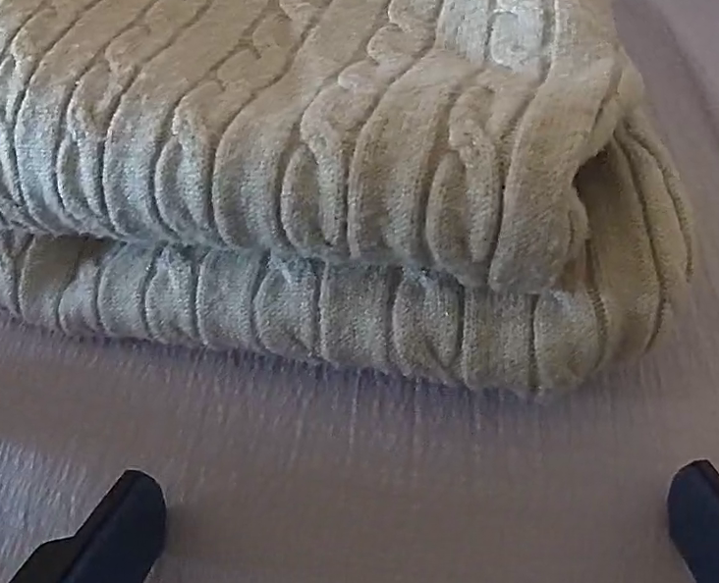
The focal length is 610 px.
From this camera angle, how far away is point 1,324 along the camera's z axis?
0.481 ft

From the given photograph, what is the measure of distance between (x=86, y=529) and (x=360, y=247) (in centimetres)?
6.6

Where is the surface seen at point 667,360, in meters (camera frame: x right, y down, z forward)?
(0.068, 0.015, 0.121)

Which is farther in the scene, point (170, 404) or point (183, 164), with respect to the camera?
point (170, 404)

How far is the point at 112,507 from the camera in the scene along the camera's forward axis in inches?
3.65

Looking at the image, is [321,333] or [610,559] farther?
[321,333]

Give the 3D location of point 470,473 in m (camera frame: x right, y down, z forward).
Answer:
(0.021, 0.035, 0.112)

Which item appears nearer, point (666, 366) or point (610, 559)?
point (610, 559)

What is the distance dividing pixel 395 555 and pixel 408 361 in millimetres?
37

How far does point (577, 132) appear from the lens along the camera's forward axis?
0.09 metres

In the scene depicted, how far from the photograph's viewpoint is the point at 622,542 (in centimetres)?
9.9

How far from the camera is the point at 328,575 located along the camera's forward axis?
0.10 metres

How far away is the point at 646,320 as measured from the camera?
0.340 ft

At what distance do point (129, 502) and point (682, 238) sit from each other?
113 millimetres

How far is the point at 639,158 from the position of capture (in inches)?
4.25

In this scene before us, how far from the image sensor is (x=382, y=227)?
0.323 ft

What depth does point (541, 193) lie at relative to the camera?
3.55 inches

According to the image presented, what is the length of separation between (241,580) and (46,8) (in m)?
0.14

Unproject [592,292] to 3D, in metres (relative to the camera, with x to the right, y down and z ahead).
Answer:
(0.042, 0.000, 0.103)

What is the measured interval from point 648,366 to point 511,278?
48 mm

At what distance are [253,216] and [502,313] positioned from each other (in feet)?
0.16
